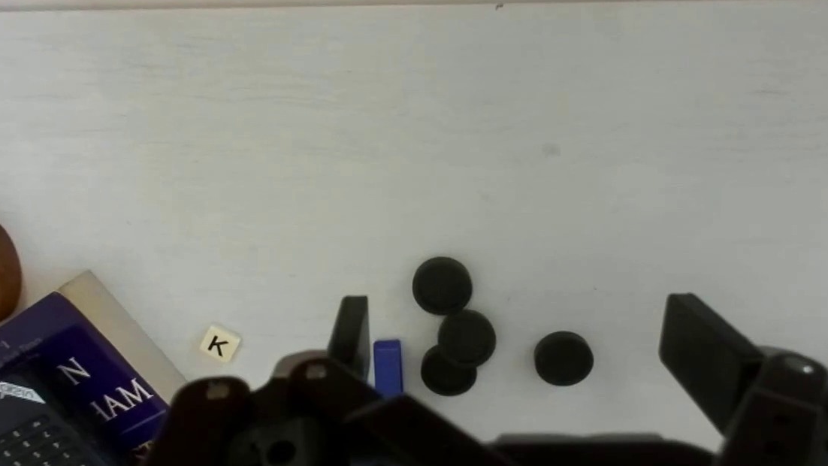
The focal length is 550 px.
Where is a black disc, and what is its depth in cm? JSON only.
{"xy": [564, 353], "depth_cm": 29.3}
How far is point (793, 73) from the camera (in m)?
0.243
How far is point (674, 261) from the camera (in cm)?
28.0
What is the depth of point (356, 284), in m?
0.297
